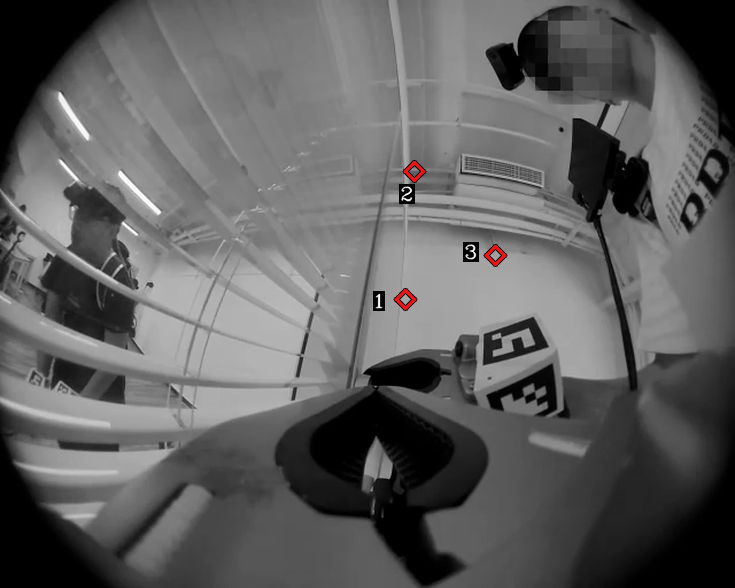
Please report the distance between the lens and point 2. About 5.6 ft
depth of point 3 About 6.0 ft
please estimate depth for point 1 About 5.4 ft
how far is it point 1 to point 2 About 4.9 ft
